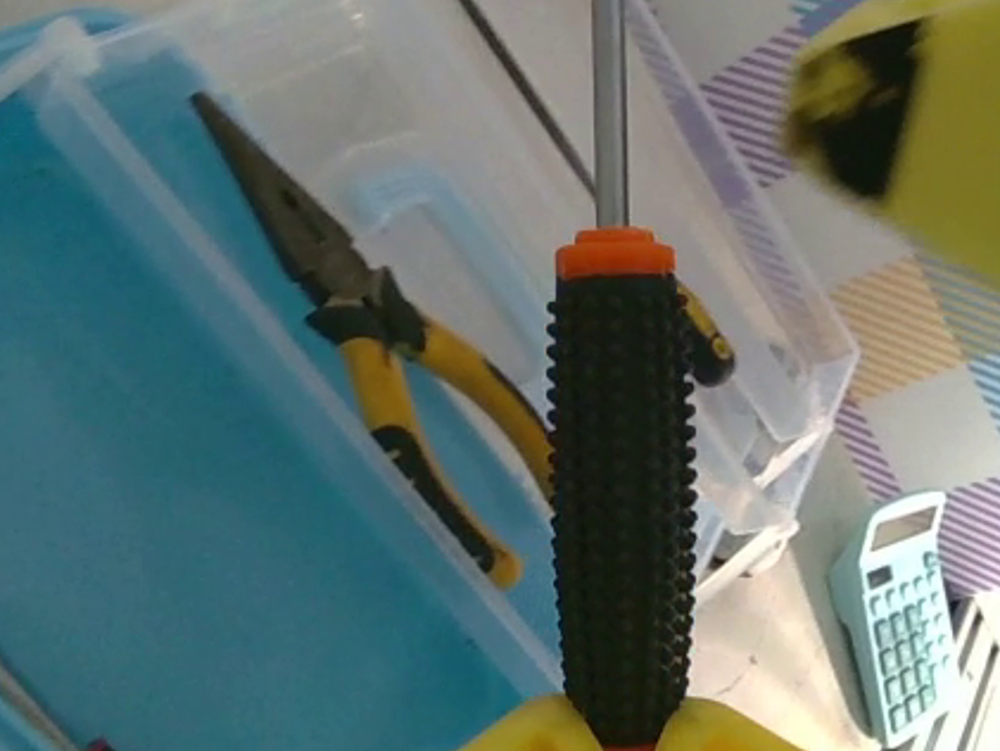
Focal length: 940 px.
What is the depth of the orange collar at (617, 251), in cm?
8.3
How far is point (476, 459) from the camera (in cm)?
30.5
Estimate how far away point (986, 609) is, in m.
0.725
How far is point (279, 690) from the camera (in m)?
0.301
